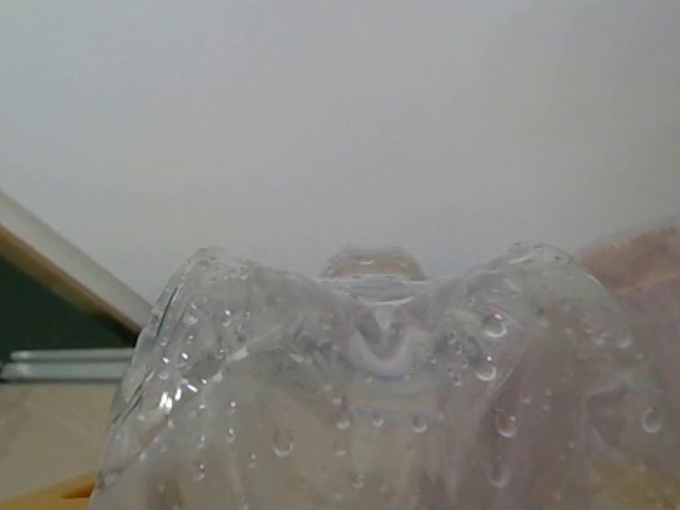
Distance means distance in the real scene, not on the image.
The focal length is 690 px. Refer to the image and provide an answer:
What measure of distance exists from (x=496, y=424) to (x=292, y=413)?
2.1cm

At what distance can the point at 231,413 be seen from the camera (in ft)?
0.222

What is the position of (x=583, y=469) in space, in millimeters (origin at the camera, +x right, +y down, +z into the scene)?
(25, 22, 69)

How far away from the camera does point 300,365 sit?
0.237ft

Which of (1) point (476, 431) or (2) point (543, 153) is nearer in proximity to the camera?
(1) point (476, 431)

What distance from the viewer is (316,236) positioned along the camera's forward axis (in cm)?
61.6

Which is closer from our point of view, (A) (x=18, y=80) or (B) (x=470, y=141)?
(B) (x=470, y=141)

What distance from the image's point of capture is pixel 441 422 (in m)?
0.069

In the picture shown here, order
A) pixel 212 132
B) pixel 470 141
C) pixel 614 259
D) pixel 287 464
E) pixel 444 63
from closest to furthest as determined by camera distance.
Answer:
pixel 287 464, pixel 614 259, pixel 444 63, pixel 470 141, pixel 212 132

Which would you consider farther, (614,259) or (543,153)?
(543,153)

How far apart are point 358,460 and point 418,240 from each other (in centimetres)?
51.3

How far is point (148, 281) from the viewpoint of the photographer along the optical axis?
0.808 metres

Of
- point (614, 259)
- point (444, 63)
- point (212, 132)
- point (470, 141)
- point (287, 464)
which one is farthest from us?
point (212, 132)

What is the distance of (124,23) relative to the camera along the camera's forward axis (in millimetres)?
462

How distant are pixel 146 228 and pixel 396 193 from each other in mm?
292

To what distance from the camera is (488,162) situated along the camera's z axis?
47.1 centimetres

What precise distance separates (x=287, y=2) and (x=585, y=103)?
0.619 feet

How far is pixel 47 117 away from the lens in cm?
58.4

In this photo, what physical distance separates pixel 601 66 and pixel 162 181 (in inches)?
15.32

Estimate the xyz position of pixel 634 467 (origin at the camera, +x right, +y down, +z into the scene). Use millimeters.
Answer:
(30, 22, 69)

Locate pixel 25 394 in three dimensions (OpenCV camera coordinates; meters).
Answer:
(-0.400, 0.177, 0.886)

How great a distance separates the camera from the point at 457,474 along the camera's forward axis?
0.218ft
